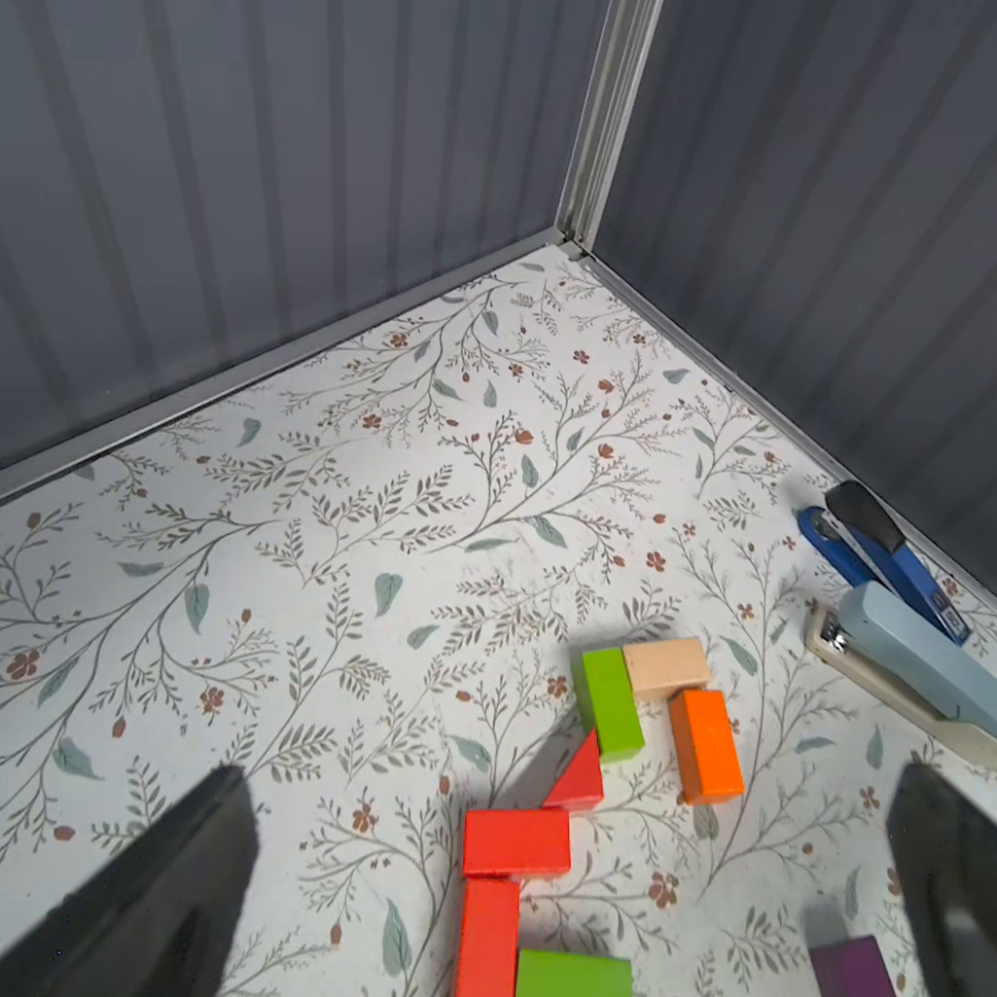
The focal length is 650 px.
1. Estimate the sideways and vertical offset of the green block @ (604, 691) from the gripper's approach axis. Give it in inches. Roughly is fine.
It's 1 inch right and 10 inches down.
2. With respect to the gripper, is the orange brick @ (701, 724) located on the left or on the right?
From what I can see, right.
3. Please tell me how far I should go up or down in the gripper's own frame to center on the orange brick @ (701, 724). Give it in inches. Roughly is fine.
It's 11 inches down.
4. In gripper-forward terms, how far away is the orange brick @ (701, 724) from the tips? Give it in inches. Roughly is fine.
About 9 inches, forward only.
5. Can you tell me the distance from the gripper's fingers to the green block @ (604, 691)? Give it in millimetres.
The green block @ (604, 691) is 348 millimetres away.
